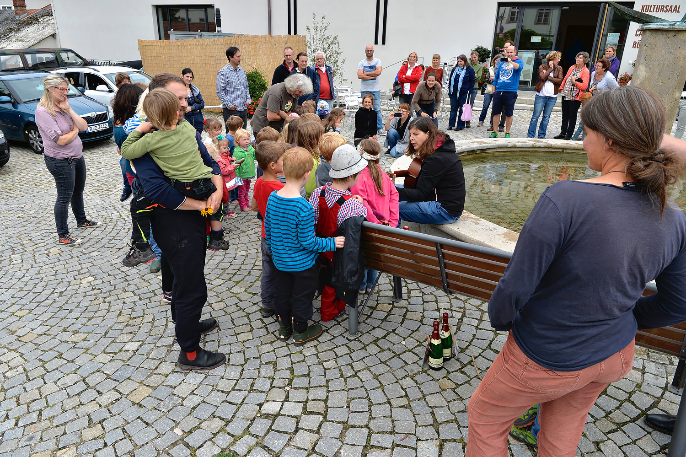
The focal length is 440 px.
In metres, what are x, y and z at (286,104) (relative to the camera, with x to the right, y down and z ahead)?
(-0.92, -2.01, 7.19)

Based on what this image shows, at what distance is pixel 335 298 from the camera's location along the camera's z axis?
3.91 m

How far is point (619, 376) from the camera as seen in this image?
1.77m

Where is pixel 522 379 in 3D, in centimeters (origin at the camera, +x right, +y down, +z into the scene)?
(70, 59, 172)

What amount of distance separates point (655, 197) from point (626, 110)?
0.97 feet

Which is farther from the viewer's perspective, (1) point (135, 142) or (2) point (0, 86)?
(2) point (0, 86)

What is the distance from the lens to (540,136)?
10641 mm

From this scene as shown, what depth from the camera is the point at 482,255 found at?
2912 mm

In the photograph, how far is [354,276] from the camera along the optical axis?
342 cm

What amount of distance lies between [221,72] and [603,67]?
7914 mm

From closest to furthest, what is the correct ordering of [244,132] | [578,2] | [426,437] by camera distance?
[426,437]
[244,132]
[578,2]

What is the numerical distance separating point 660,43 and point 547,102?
5.39m

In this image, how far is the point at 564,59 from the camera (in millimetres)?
17219

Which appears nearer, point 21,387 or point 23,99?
point 21,387

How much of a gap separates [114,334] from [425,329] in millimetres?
2681

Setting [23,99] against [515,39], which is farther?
[515,39]

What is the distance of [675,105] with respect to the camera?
18.3 ft

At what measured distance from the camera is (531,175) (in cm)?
721

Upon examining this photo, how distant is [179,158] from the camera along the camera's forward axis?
296 cm

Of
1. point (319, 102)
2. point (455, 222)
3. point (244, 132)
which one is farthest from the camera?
point (319, 102)

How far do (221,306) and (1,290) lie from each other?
2392mm

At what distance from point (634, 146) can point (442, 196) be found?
2978mm

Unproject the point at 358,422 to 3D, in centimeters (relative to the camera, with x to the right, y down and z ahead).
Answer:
(10, 124, 286)
